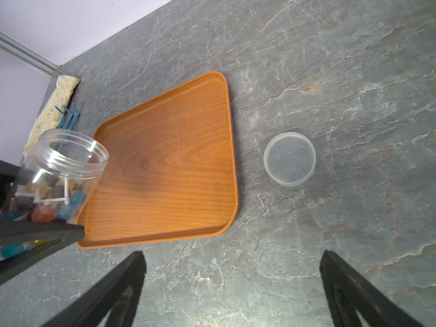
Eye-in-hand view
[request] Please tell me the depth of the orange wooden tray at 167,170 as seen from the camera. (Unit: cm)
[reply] 28.5 cm
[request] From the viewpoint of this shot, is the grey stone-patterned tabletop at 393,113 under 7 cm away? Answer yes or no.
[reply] no
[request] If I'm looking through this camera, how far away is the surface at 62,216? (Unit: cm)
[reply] 16.9 cm
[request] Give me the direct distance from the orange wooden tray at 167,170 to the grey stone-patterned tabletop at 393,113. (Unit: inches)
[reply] 11.0 in
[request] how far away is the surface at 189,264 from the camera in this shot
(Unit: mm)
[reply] 231 mm
